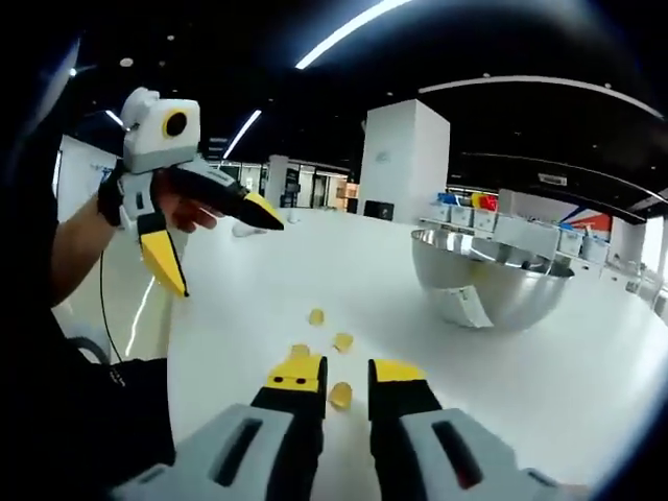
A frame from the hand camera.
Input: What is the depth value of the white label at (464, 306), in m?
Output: 0.16 m
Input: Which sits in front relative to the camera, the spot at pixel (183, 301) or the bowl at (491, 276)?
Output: The bowl at (491, 276)
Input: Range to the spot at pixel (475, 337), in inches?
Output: 7 in
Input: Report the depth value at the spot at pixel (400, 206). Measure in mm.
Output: 2921 mm
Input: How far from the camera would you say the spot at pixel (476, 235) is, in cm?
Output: 211 cm
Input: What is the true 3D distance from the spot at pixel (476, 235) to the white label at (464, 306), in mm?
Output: 2384 mm
